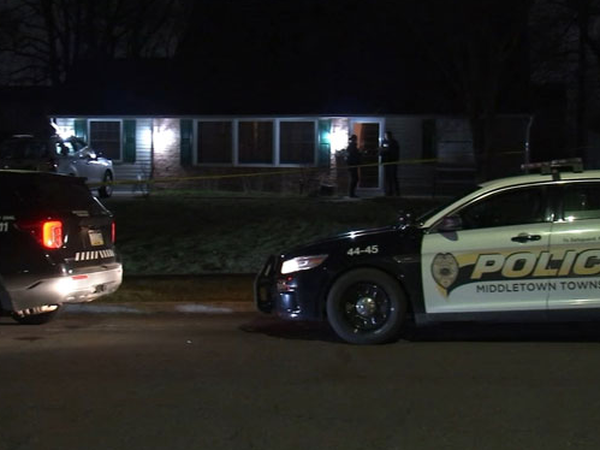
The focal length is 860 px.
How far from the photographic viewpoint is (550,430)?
18.2 ft

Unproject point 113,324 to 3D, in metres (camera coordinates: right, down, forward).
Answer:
(-2.14, 1.14, 9.78)

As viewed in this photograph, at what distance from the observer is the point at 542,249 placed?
7.90 metres

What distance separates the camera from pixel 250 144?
24.1 m

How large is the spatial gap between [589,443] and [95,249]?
17.5 ft

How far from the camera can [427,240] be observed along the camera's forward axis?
805 centimetres

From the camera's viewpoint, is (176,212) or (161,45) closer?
(176,212)

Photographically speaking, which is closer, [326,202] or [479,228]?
[479,228]

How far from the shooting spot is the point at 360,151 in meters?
22.8

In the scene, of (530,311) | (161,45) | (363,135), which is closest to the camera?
(530,311)

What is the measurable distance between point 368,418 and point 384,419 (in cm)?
11

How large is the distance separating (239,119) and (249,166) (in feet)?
4.53

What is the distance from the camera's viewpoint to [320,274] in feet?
26.8

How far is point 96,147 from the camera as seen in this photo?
82.4 feet

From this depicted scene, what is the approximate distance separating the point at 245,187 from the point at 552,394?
57.9ft

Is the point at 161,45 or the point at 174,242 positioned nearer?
the point at 174,242

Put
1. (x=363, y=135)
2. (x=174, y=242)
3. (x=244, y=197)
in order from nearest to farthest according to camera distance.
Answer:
(x=174, y=242) < (x=244, y=197) < (x=363, y=135)

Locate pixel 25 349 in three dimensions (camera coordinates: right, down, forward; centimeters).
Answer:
(-267, 121, 825)

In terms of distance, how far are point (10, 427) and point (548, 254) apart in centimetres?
488

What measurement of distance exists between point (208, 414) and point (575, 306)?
374 centimetres

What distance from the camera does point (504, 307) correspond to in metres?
7.95

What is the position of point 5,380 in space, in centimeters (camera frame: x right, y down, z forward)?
(-242, 128, 697)

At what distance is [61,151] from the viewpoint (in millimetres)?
20374
